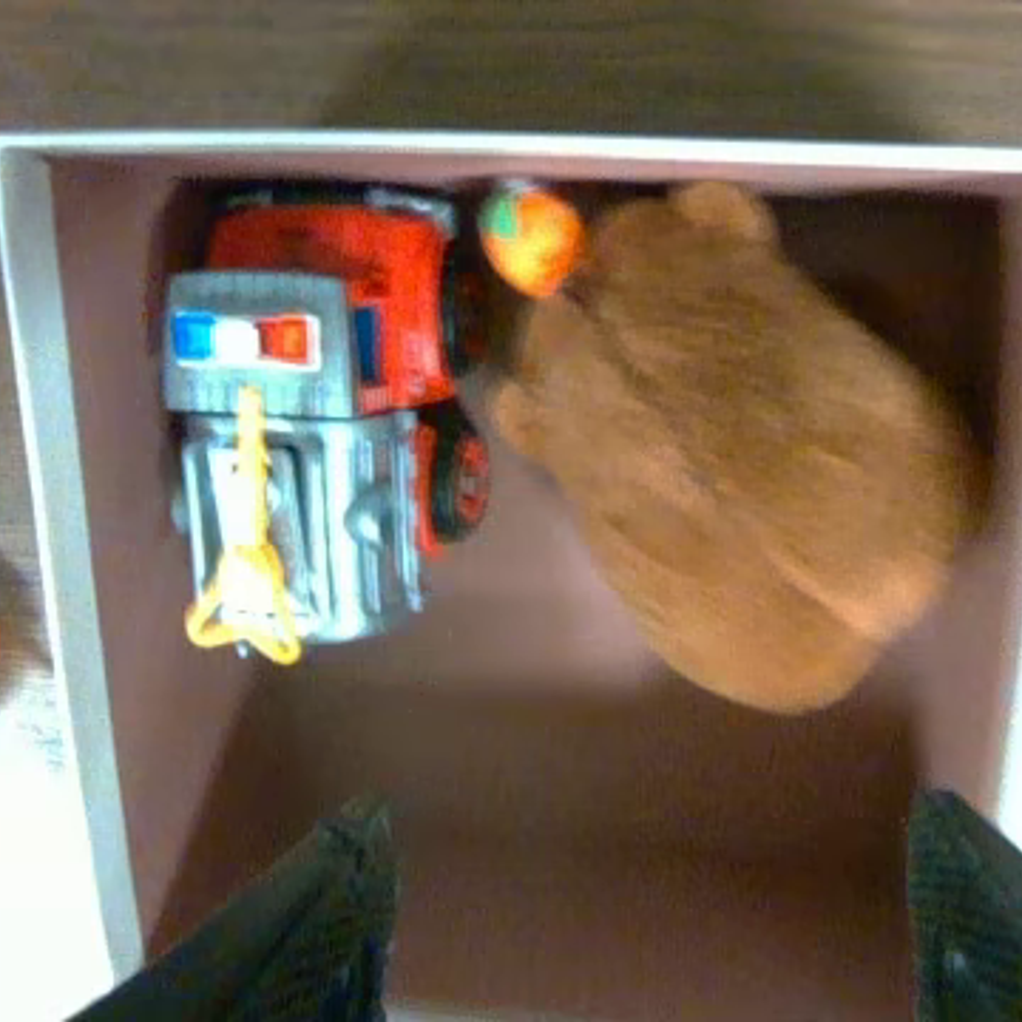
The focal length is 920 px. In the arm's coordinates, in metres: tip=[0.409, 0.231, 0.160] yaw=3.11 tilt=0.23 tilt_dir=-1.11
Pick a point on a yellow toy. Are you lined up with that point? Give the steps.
Yellow toy: at (242, 611)
Going straight down, the gripper lands at: (682, 570)
Offset right in the image ≈ -0.094 m
Offset up in the image ≈ -0.011 m
Image right, in the arm's axes = (cos(yaw), sin(yaw)) = (cos(3.11), sin(3.11)) = (-1.000, 0.032)
Image up, in the arm's axes = (-sin(yaw), cos(yaw)) = (-0.032, -1.000)
Move = offset right × image right + offset up × image up = -0.094 × (-1.000, 0.032) + (-0.011) × (-0.032, -1.000) = (0.094, 0.008) m
Target = tip + move = (0.409, 0.231) + (0.094, 0.008) = (0.503, 0.239) m
Length of the move = √(0.094² + 0.008²) = 0.094 m
Lined up (within 0.02 m)? 0.094 ≥ 0.02, so no
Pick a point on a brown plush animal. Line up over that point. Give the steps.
Brown plush animal: at (753, 449)
Going straight down, the gripper lands at: (682, 570)
Offset right in the image ≈ 0.013 m
Offset up in the image ≈ 0.027 m
Image right, in the arm's axes = (cos(yaw), sin(yaw)) = (cos(3.11), sin(3.11)) = (-1.000, 0.032)
Image up, in the arm's axes = (-sin(yaw), cos(yaw)) = (-0.032, -1.000)
Move = offset right × image right + offset up × image up = 0.013 × (-1.000, 0.032) + 0.027 × (-0.032, -1.000) = (-0.014, -0.027) m
Target = tip + move = (0.409, 0.231) + (-0.014, -0.027) = (0.395, 0.204) m
Length of the move = √((-0.014)² + (-0.027)²) = 0.030 m
Lined up before the move (within 0.02 m)? 0.030 ≥ 0.02, so no
